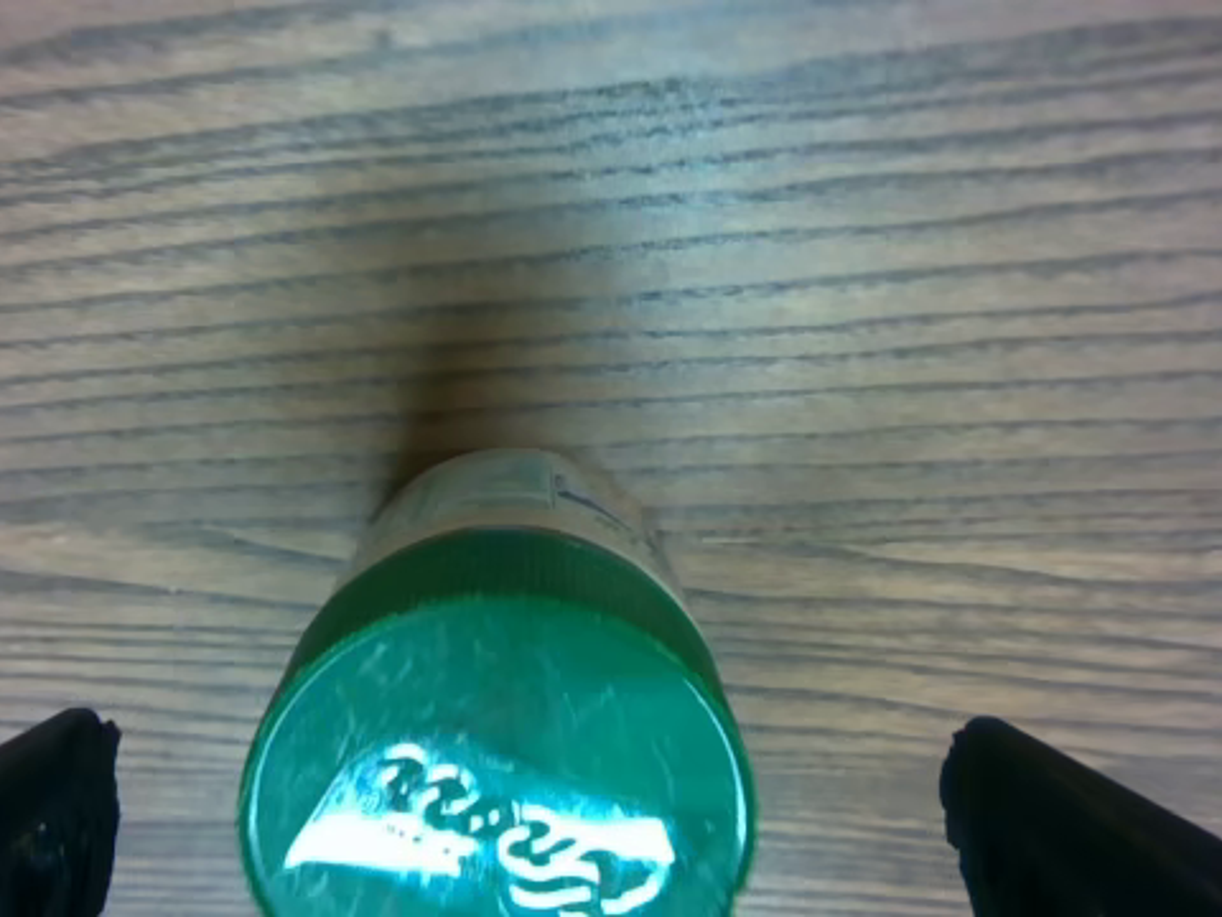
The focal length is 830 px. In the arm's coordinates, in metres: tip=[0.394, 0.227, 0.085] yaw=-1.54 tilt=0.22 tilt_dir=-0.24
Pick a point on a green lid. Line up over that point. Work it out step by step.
Green lid: pixel (495, 773)
Spot straight below the gripper: (549, 744)
Offset right in the picture ~ -0.006 m
Offset up in the picture ~ -0.004 m
Picture right, in the arm's axes = (cos(yaw), sin(yaw)) = (cos(-1.54), sin(-1.54)) = (0.031, -1.000)
Picture up, in the arm's axes = (-sin(yaw), cos(yaw)) = (1.000, 0.031)
Move = offset right * picture right + offset up * picture up = -0.006 * (0.031, -1.000) + (-0.004) * (1.000, 0.031) = (-0.004, 0.006) m
Target = tip + move = (0.394, 0.227) + (-0.004, 0.006) = (0.390, 0.233) m
Distance to move = sqrt((-0.004)**2 + 0.006**2) = 0.007 m
Lined up already (within 0.02 m)? 0.007 < 0.02, so yes
